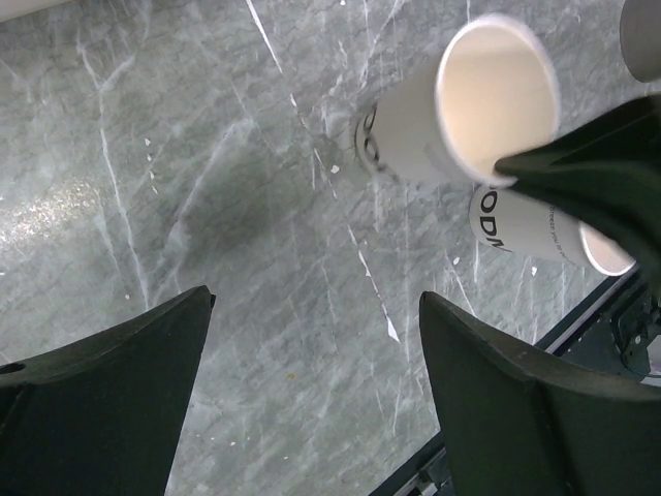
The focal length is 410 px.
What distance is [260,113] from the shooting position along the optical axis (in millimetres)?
273

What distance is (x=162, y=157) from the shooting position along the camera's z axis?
24.8 cm

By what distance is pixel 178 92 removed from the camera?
0.249m

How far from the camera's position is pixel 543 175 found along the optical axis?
0.200 metres

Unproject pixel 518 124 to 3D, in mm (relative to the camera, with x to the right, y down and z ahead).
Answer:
(114, -76, 242)

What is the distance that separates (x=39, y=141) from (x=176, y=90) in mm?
81

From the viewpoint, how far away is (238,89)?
0.265 metres

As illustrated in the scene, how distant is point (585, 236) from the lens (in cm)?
26.3

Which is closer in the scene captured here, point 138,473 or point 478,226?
point 138,473

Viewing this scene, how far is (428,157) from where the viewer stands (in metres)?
0.229

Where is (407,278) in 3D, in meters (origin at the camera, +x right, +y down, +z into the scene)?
(0.065, 0.023, 0.339)

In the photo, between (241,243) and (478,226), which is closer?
(241,243)

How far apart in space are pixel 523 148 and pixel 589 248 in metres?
0.107

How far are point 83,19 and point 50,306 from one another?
0.535 ft

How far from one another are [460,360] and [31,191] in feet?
0.778

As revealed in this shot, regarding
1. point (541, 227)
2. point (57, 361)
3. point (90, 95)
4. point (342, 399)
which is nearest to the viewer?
point (57, 361)

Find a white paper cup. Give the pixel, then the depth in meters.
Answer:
(454,103), 0.270 meters

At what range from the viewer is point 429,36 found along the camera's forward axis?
0.331 metres
